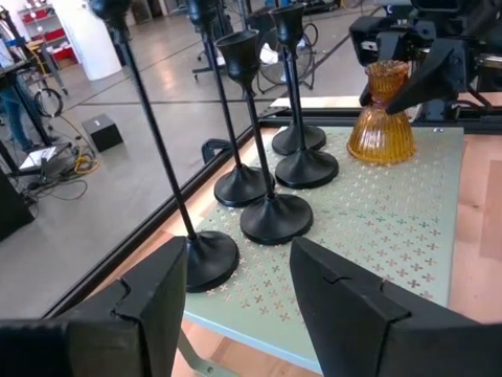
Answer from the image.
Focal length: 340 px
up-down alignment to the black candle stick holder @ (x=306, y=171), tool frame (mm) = down 46
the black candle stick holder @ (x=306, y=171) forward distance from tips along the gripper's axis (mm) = 245
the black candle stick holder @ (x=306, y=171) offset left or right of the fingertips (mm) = right 92
